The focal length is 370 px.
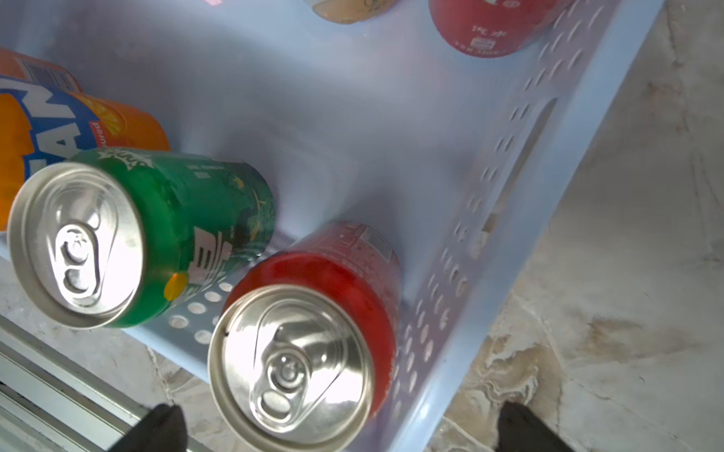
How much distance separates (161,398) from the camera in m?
0.264

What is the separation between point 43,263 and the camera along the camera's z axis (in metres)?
0.127

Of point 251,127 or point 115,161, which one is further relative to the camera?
point 251,127

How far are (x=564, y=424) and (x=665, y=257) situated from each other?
10.4cm

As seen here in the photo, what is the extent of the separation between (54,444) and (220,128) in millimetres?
268

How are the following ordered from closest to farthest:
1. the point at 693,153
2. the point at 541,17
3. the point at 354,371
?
the point at 354,371, the point at 541,17, the point at 693,153

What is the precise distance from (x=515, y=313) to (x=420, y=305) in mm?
59

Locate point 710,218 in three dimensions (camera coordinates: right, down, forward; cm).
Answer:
(17.9, -0.4, 20.2)

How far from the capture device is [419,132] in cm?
21.1

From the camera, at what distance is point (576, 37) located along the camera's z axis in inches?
5.86

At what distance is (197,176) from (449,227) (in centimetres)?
13.6

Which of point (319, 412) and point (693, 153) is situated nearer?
point (319, 412)

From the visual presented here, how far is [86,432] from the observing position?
276 mm

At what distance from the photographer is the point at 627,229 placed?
20.8 cm

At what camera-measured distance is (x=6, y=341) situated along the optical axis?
275mm

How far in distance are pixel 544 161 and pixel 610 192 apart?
102mm

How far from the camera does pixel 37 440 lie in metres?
0.281

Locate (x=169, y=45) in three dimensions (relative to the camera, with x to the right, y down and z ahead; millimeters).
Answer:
(-121, -107, 224)

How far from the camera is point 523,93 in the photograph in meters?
0.186

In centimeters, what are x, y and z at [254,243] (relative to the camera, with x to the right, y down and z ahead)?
(-5.8, 0.9, 19.7)

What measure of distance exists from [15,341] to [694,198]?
1.494 ft

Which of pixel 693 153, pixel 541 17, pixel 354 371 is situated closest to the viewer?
pixel 354 371

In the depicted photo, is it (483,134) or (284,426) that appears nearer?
(284,426)
